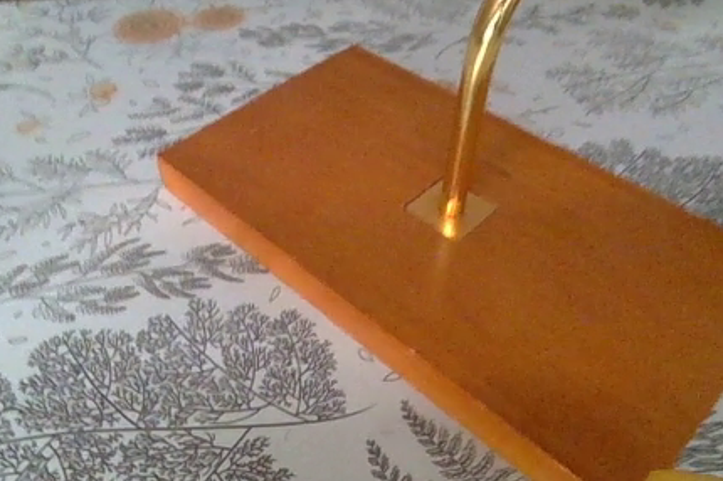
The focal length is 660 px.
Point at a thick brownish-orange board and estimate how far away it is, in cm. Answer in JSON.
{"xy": [501, 276], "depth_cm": 22.5}
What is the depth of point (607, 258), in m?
0.230
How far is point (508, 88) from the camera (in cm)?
32.8
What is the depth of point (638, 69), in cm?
33.6
